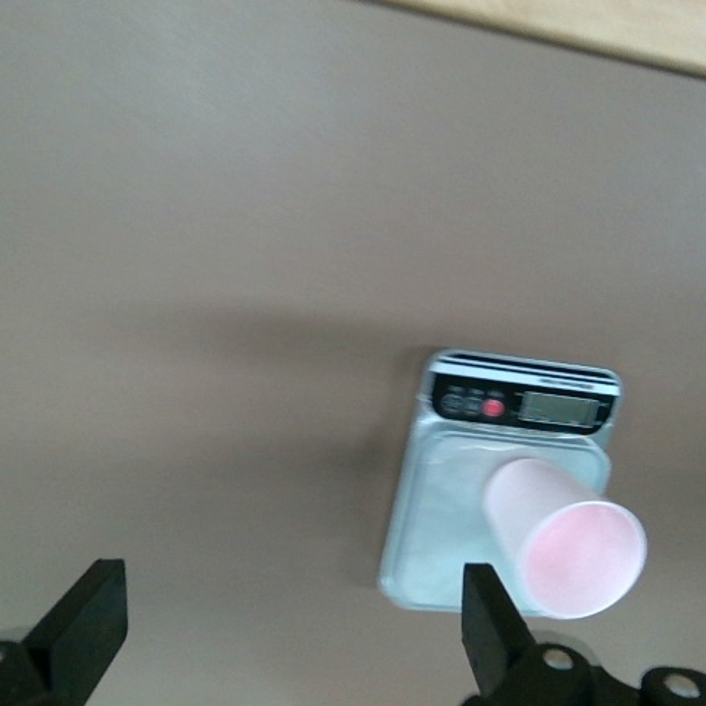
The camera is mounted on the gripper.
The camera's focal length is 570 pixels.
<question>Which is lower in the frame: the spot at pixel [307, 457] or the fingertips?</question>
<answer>The fingertips.</answer>
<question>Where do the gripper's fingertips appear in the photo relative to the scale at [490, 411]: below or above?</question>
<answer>Below.</answer>
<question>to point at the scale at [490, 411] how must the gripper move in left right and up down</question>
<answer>0.120 m to the right, then 0.005 m up.</answer>
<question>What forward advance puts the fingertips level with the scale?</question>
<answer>0.236 m.</answer>
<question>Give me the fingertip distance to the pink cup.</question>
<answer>0.226 m.</answer>
